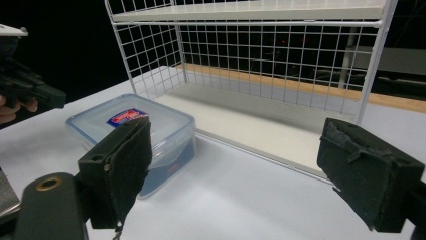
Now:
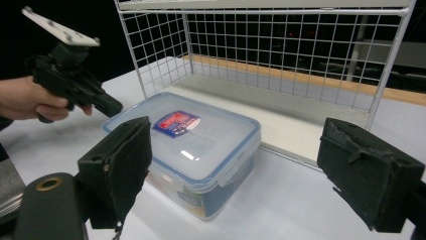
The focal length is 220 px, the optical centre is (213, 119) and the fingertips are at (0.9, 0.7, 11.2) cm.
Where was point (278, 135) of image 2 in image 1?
[269, 141]
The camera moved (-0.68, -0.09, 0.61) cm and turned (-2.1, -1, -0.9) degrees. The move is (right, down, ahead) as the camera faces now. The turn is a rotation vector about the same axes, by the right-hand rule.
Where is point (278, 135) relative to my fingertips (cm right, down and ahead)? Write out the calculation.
In image 1: (269, 141)
Lens distortion: small
Without the rotation = (269, 141) rotated by (2.1, 1, 0.9) degrees = (273, 134)
Shift in x = 273 - 278 = -5 px, too small to triangulate
Estimated depth ≈ 33.0 cm
Right of the camera = (x - centre x) · depth / focal length = (278 - 213) · 33.0 / 220 = 9.8 cm
Down from the camera = (y - centre y) · depth / focal length = (135 - 119) · 33.0 / 220 = 2.4 cm
Offset = (right, down, depth) - fingertips = (9.8, 2.4, 33.0) - (0.9, 0.7, 11.2) = (8.9, 1.7, 21.8) cm
Between the fingers? no
